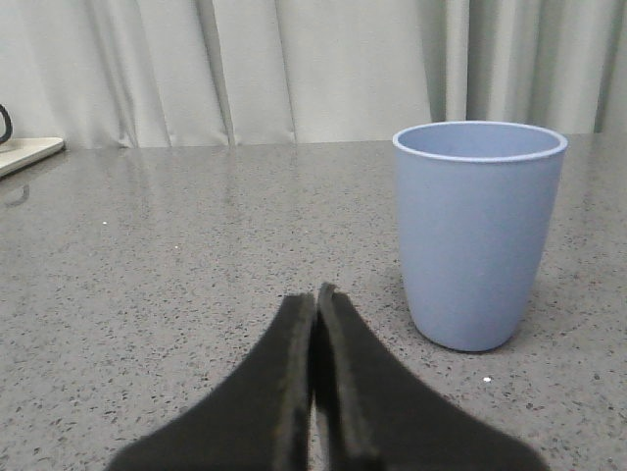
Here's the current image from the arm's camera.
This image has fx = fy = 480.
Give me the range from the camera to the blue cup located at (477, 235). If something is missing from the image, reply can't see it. 211 mm.
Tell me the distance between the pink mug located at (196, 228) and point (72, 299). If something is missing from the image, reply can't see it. can't see it
